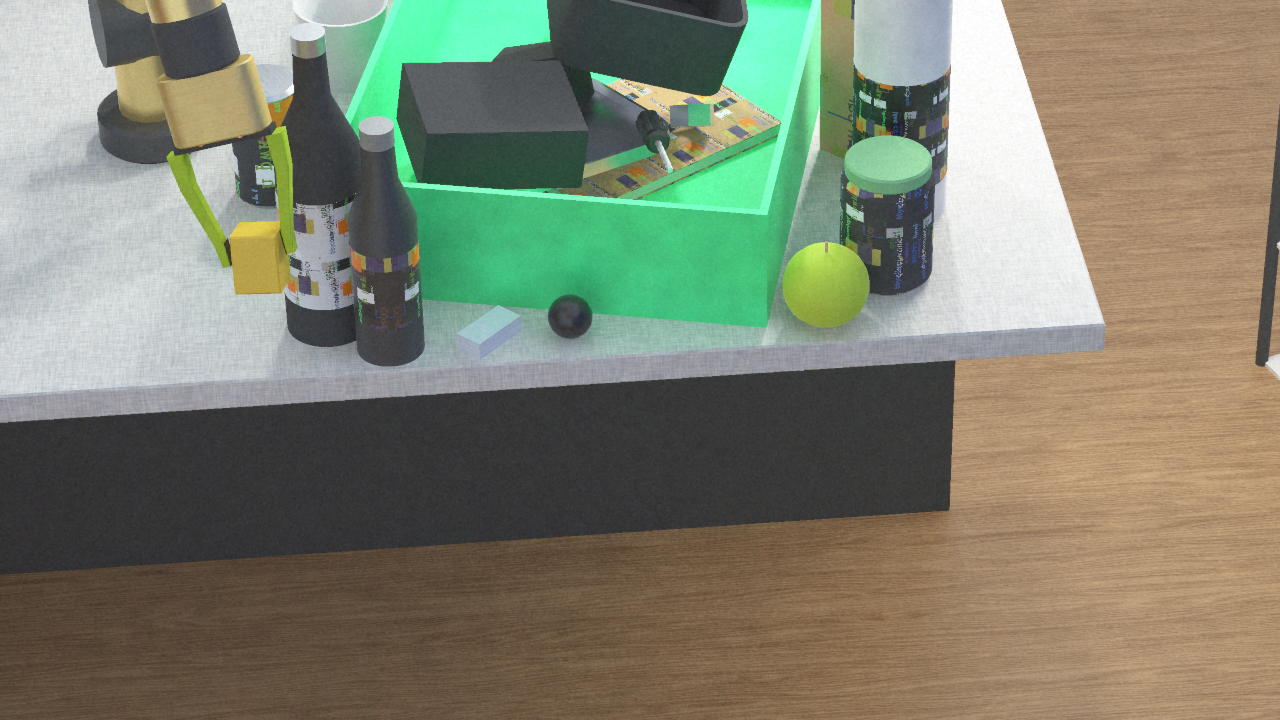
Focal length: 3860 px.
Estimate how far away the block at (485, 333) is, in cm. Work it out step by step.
Real size ≈ 6.0 cm
Endpoints: (462, 350), (515, 313)
Size in the image = √((515 - 462)² + (350 - 313)²) = 65 px
Distance = focal length × real size / size in the image = 3860 × 6.0 / 65 = 356.3 cm
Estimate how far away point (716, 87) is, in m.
3.582
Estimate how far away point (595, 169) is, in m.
3.524
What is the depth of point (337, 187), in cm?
332.2
